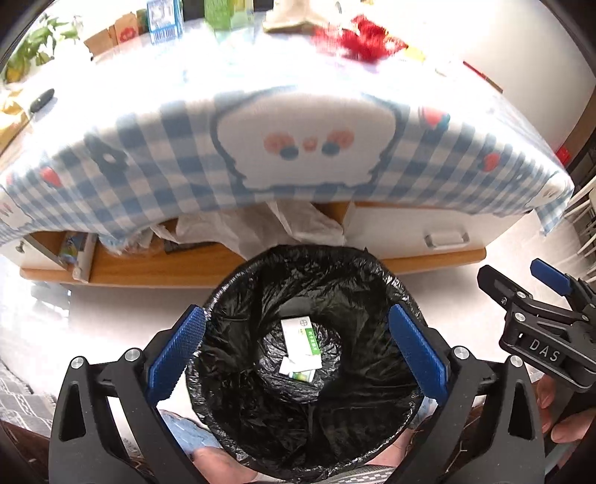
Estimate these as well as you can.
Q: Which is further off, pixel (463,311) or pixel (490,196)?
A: pixel (463,311)
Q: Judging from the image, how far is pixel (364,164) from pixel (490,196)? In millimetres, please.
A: 157 millimetres
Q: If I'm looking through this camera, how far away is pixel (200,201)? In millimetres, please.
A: 162 millimetres
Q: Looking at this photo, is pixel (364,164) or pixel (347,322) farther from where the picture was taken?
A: pixel (347,322)
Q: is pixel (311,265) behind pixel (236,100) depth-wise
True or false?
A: true
